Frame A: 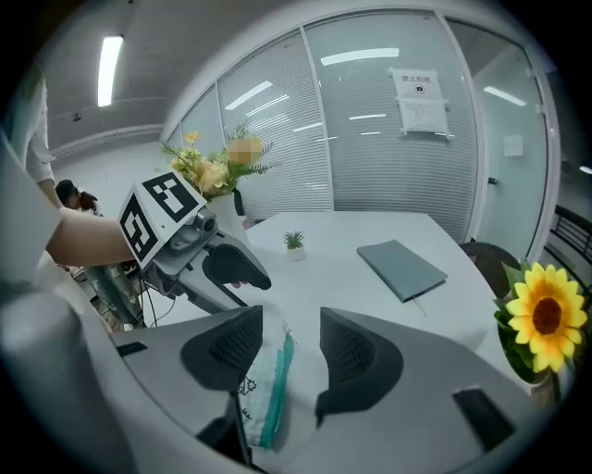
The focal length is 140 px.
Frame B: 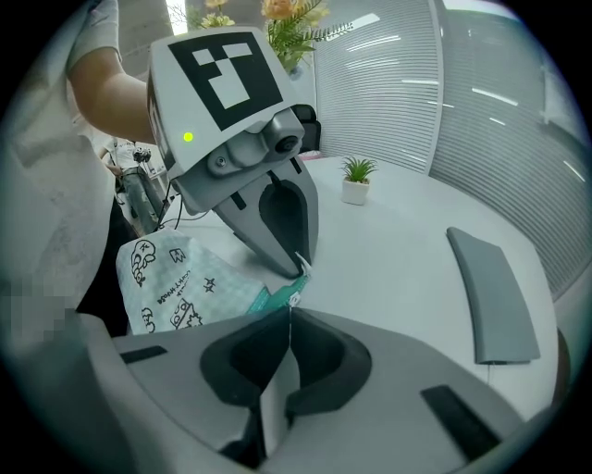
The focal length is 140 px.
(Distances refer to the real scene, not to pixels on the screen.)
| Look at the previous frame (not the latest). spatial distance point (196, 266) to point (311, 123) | 117 centimetres |
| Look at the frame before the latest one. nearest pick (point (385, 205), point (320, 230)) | point (320, 230) |
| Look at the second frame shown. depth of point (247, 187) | 11 centimetres |
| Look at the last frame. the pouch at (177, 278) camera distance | 10 centimetres |
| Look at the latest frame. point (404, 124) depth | 56 centimetres |
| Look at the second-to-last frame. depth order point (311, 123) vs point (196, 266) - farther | point (311, 123) |
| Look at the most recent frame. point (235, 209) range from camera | 11 centimetres |
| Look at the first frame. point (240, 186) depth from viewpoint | 141 centimetres |
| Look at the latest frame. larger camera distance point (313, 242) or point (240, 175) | point (313, 242) |
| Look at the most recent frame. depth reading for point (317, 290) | 13 centimetres |
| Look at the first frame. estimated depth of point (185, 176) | 22 centimetres |
